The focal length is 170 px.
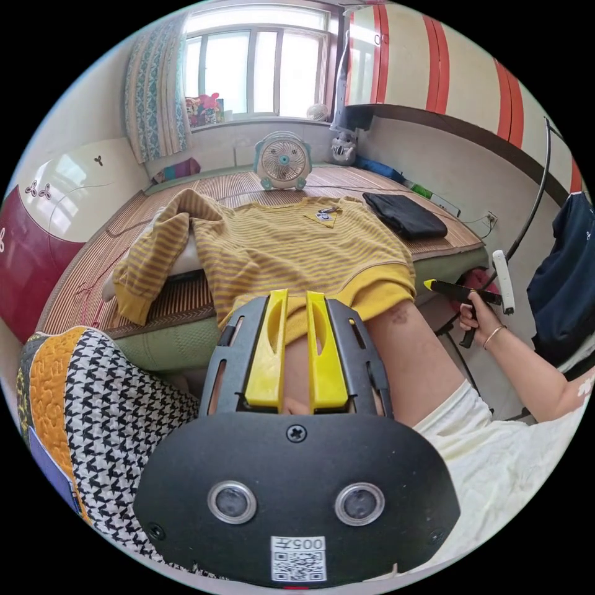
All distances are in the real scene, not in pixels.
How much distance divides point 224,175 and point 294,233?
1.38 m

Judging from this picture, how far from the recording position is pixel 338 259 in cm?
56.8

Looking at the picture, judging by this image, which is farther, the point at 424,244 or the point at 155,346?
the point at 424,244

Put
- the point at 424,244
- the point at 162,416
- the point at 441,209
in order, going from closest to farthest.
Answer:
the point at 162,416 < the point at 424,244 < the point at 441,209

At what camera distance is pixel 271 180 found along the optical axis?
911 mm

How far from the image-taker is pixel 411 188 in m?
1.48

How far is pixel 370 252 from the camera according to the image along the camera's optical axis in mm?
552

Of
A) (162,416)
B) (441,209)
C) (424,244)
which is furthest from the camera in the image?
(441,209)

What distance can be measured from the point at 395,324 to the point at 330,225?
1.698 ft

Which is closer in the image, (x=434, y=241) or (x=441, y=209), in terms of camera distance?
(x=434, y=241)

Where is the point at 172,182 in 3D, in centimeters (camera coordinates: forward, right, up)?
(132.9, -139.3, 128.5)

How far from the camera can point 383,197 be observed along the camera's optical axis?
848 mm

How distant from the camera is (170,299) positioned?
434 mm

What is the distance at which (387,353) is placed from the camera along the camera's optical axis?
33.3 cm

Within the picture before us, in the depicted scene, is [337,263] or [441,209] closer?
[337,263]

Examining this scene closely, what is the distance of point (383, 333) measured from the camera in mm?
349

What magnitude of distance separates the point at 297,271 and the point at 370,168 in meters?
2.07

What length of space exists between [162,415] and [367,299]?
0.63 meters

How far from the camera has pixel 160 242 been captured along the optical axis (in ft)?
1.12

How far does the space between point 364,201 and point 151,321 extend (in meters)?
1.18

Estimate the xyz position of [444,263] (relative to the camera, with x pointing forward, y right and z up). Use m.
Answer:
(0.661, 0.691, 0.181)

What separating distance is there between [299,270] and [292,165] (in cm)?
83.1

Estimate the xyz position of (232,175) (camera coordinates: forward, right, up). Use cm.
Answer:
(133.0, -64.2, 118.7)
